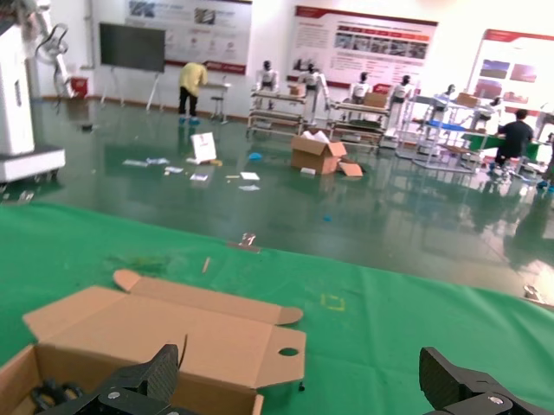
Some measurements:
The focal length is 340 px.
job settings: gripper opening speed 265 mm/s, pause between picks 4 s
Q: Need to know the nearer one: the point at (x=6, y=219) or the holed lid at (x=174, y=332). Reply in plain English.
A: It's the holed lid at (x=174, y=332).
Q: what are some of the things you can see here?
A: there are cardboard boxes, scattered papers, a dark screen on a stand, wall posters, metal racks, robots and two people.
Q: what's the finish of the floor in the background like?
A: smooth, glossy and reflective
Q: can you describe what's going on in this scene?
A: an open cardboard box sits on a green surface in front of the gripper, with some dark items inside it. beyond that is a big room with a shiny green floor, where papers and another open box are lying around. two people, some robots and several racks are toward the back, with posters on the wall.
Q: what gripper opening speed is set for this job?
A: the gripper opening speed is set to 265 mm/s.
